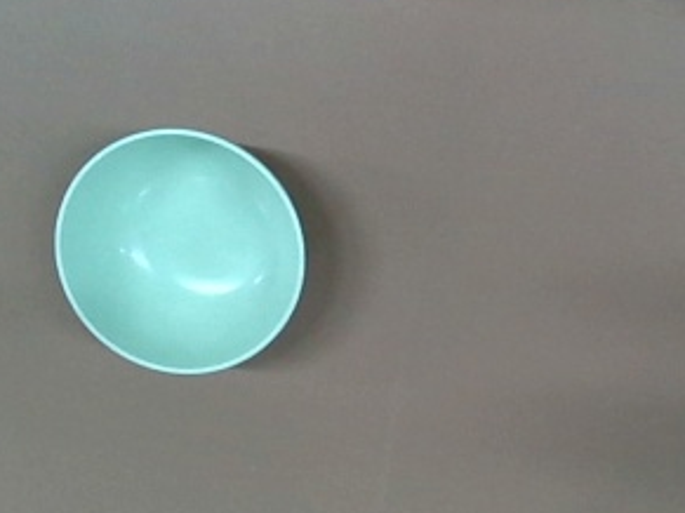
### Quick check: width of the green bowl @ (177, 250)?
roughly 134mm

